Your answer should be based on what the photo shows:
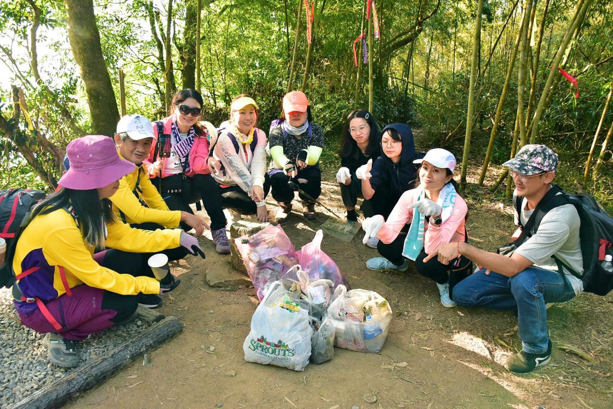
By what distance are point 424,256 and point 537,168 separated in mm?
945

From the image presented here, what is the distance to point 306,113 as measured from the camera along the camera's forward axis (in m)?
4.11

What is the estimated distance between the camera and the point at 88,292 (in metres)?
2.31

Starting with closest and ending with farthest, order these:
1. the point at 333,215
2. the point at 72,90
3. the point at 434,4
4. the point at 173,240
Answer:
the point at 173,240 < the point at 333,215 < the point at 72,90 < the point at 434,4

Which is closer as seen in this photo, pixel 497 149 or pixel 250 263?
pixel 250 263

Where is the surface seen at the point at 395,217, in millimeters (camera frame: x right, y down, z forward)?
(658, 100, 3051)

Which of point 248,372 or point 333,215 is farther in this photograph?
point 333,215

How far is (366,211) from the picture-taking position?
380cm

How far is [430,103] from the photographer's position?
21.4ft

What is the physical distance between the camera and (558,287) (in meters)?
2.44

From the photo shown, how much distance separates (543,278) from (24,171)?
5770 millimetres

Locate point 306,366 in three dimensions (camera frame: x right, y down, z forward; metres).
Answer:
(0.00, 0.94, 2.39)

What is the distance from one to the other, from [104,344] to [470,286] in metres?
2.34

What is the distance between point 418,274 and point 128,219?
2.30 meters

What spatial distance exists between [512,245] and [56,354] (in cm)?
284

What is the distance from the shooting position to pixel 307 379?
2.29 m

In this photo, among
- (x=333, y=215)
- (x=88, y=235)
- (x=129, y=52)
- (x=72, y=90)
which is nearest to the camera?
(x=88, y=235)

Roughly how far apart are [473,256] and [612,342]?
1229 millimetres

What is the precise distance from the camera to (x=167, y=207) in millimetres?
3227

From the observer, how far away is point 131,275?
2490 mm

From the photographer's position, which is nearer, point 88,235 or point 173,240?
point 88,235

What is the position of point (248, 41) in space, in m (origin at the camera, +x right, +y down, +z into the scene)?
(-1.12, -3.15, 7.96)

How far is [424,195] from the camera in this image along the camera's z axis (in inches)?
116
